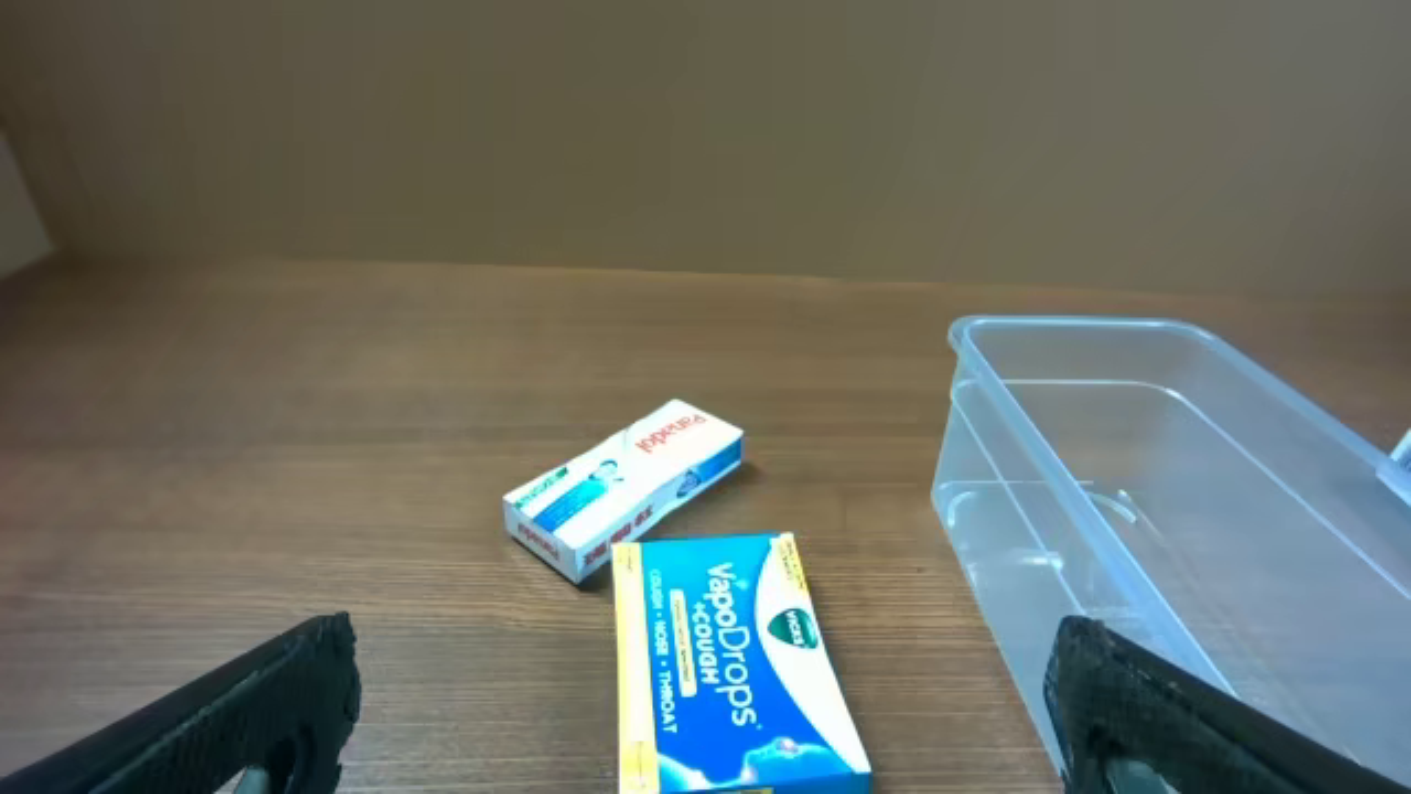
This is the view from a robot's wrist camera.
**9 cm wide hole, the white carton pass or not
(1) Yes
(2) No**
1

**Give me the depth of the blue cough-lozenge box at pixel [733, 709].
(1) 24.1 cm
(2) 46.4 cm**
1

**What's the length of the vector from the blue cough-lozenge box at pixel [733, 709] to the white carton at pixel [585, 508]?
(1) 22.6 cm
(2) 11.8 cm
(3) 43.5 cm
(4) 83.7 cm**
2

